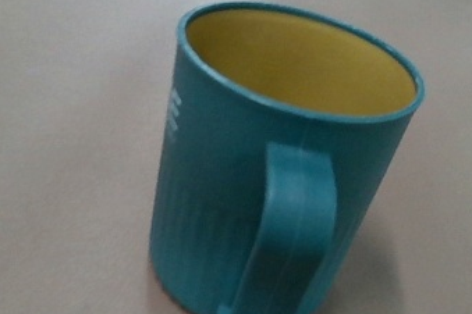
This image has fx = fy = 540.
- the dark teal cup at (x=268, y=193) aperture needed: 68 mm.
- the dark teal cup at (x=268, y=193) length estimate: 117 mm.
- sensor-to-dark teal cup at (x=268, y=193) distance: 131 mm.
